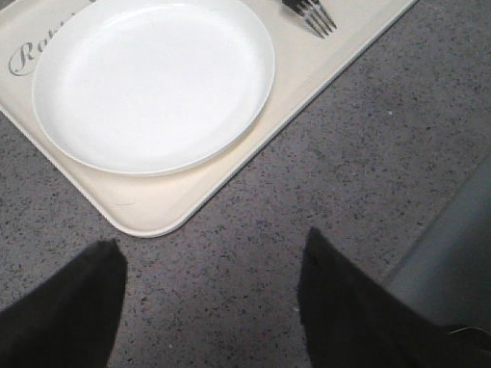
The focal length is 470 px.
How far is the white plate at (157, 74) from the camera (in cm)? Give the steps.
Actual span ≈ 18.2 cm
Opposite edges: (34, 78), (272, 78)
Span in the image = 272 - 34 = 238 px
Depth = focal length * actual span / span in the image = 470 * 18.2 / 238 = 35.9 cm
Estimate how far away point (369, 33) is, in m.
0.371
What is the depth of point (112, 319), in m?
0.111
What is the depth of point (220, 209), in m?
0.314
